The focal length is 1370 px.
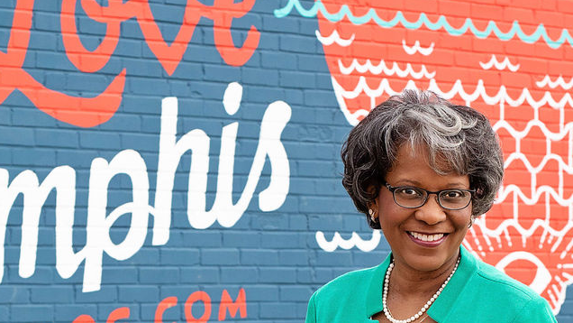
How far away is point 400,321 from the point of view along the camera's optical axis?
301 cm

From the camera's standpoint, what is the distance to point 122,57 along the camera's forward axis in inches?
250

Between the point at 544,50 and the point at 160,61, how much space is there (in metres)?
2.55

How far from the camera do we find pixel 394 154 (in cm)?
300

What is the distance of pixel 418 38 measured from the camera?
24.3ft

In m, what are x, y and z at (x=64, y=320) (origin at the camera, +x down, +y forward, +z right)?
(0.72, 6.17, -1.00)

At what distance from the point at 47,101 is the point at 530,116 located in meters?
3.02

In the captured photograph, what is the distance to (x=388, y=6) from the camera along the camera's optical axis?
7300mm

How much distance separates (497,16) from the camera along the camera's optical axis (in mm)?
7741

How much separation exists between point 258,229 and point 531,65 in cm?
206

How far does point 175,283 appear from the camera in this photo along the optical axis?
6.52 meters

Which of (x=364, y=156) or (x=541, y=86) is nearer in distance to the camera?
(x=364, y=156)

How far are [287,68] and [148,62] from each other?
83 centimetres

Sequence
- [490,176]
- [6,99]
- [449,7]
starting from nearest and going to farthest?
[490,176]
[6,99]
[449,7]

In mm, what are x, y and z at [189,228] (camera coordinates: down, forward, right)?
(323, 6585, -465)

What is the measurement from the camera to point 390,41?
732cm

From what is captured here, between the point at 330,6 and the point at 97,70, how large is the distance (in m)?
1.42

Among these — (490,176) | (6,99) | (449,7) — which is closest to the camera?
(490,176)

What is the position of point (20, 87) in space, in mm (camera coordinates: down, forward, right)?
(-326, 6038, -1185)

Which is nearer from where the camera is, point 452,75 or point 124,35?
point 124,35

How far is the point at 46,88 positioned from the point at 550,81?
10.5ft

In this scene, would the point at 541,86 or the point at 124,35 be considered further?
the point at 541,86

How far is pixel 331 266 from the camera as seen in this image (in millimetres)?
7096
